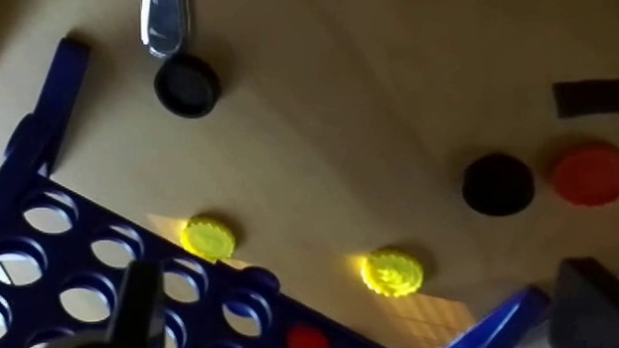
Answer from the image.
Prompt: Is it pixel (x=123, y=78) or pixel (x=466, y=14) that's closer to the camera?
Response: Pixel (x=466, y=14).

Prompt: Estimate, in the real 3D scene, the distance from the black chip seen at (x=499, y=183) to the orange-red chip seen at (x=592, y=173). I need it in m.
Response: 0.038 m.

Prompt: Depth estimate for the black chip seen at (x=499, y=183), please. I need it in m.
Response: 0.341 m.

